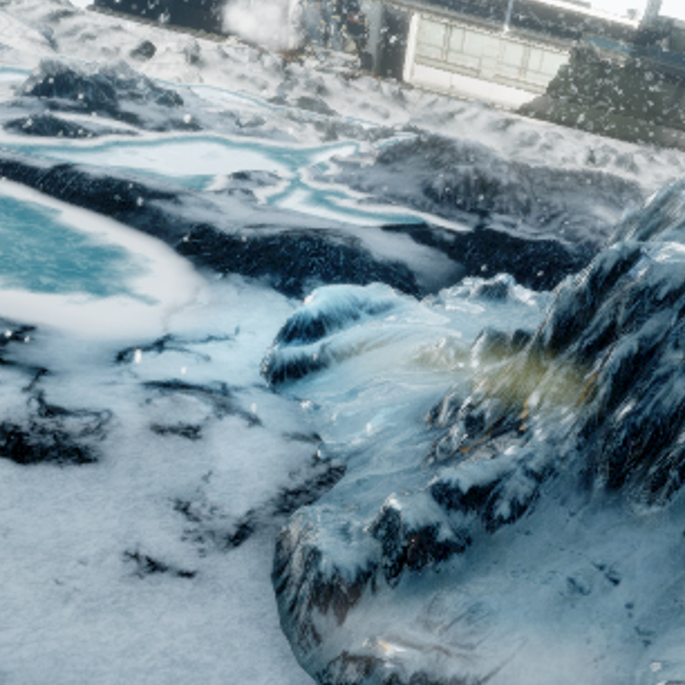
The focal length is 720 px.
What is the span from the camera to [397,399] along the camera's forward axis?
28.1 ft

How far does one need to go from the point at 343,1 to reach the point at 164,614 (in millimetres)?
42526

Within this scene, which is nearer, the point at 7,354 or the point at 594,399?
the point at 594,399

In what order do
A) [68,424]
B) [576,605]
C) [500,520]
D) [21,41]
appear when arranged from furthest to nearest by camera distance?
1. [21,41]
2. [68,424]
3. [500,520]
4. [576,605]

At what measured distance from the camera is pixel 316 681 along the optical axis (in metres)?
5.28

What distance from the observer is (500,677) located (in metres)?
4.33

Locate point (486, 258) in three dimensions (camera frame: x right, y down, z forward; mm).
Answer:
(2938, -1615, 14670)

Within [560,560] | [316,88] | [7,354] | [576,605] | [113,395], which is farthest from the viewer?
[316,88]

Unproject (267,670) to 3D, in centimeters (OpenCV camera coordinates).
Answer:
(-60, 255, 538)

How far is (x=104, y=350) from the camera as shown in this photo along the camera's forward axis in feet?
33.1

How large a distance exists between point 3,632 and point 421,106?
31.7m

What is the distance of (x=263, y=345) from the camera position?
10.9m

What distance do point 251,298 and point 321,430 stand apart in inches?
175

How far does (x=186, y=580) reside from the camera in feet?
20.4

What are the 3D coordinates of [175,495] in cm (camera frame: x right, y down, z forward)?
(-158, 151, 711)

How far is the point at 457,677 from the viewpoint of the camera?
4449 mm

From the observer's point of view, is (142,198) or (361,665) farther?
(142,198)

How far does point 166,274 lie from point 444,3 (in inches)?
1391

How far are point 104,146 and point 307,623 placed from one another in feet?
57.4

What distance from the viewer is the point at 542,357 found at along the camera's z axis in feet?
20.5

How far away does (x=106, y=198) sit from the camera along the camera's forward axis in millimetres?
15690

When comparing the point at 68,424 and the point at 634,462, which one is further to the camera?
the point at 68,424

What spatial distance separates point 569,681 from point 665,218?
7345mm
